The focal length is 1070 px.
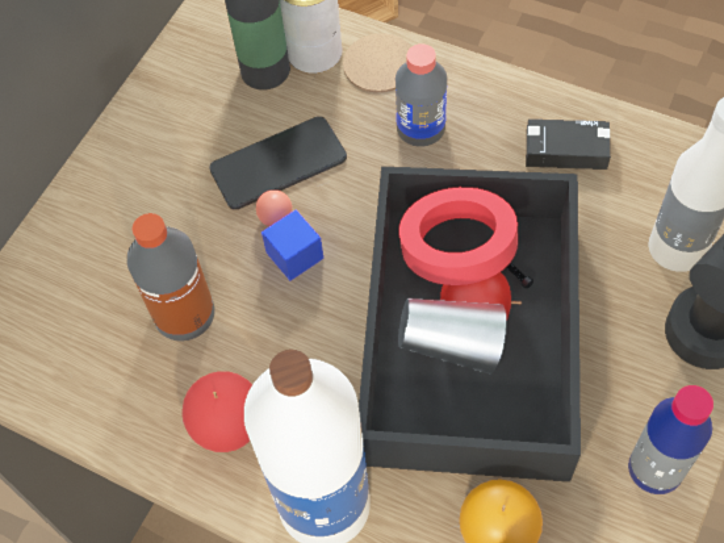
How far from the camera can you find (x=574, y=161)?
1.182 metres

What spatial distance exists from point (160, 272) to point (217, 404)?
134mm

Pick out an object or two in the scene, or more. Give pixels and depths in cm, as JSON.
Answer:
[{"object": "can", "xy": [310, 16], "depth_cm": 119.1}, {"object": "cup", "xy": [455, 331], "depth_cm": 98.2}, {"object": "bottle", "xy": [672, 441], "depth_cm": 91.0}]

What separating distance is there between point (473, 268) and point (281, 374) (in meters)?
0.330

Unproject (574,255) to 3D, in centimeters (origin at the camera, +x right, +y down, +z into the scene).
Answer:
(20.7, -1.5, 105.6)

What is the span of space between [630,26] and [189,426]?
172.8 centimetres

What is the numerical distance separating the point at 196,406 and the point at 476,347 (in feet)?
0.876

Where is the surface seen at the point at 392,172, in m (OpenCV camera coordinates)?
(0.031, -0.102, 1.114)

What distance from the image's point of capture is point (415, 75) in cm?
113.4

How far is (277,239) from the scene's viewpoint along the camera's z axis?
1.115 metres

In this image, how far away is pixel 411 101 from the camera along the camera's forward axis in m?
1.153

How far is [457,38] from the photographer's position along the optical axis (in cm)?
241.2

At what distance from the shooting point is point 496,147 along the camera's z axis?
3.984 ft

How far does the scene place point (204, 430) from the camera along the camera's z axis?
999 mm

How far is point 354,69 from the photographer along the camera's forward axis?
50.20 inches
